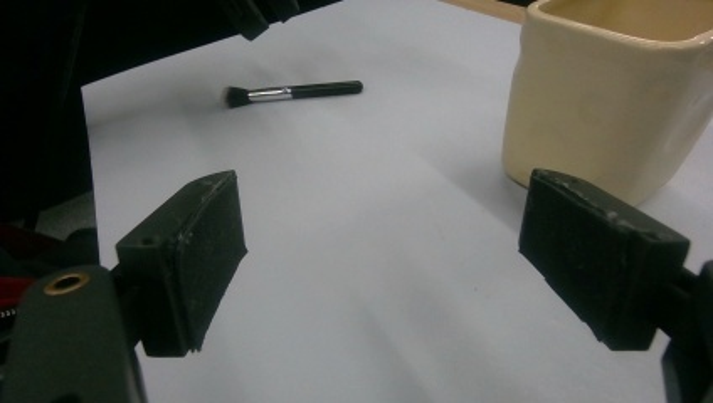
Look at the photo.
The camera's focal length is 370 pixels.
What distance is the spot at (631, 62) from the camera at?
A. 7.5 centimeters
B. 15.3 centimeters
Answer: B.
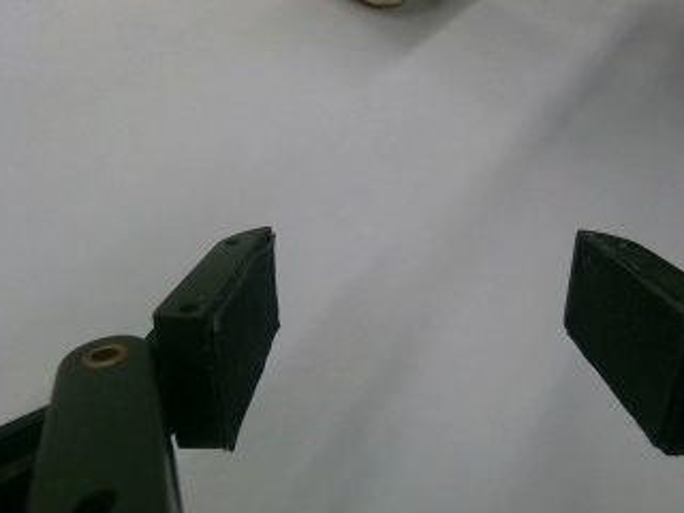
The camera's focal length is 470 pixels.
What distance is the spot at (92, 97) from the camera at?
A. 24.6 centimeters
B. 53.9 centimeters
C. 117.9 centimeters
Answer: A.
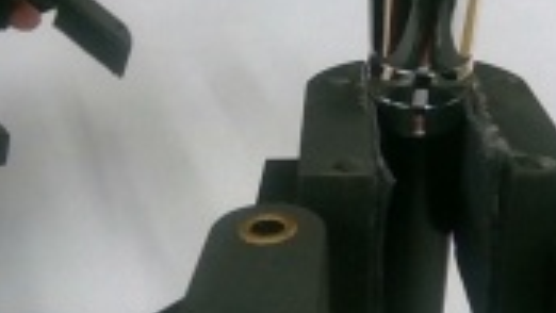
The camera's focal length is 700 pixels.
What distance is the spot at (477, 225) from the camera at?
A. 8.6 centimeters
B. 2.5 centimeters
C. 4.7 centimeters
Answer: A.
